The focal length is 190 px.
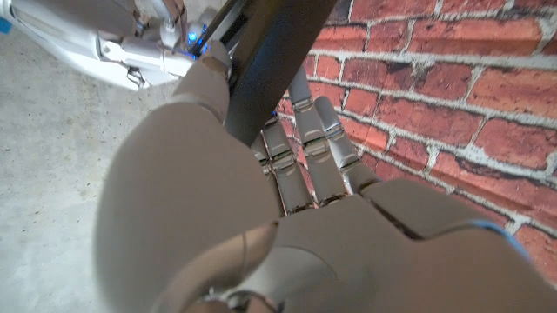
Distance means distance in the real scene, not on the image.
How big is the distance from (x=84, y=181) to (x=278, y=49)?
0.826 meters

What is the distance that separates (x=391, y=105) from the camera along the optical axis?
456 mm

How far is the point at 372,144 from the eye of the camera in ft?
1.632

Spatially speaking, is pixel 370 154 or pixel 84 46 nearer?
pixel 84 46

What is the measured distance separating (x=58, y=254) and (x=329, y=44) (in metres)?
1.086

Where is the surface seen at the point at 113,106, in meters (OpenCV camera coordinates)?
(-0.509, -0.160, 0.614)

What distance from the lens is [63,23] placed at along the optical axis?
138 mm

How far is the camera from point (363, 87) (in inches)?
19.93

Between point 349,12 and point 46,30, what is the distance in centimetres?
57.0

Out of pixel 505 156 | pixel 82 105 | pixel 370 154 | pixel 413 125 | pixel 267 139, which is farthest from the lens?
pixel 82 105

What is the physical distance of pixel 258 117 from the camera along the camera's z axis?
12.7cm

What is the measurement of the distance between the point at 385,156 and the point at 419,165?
0.226ft

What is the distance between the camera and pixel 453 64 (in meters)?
0.359

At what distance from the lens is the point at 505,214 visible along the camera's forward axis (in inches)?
13.01

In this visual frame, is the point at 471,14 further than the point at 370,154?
No

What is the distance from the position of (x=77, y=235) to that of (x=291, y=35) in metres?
0.948

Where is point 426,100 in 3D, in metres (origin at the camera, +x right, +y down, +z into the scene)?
(0.313, -0.115, 0.397)

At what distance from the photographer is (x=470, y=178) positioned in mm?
359

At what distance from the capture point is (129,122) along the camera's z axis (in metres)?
0.651

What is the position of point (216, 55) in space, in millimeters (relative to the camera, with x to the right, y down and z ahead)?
(-31, -53, 105)

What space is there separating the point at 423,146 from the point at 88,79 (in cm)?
88.9

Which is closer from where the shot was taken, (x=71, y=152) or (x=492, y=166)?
(x=492, y=166)

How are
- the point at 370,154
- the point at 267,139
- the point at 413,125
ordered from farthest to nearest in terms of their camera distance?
the point at 370,154 > the point at 413,125 > the point at 267,139
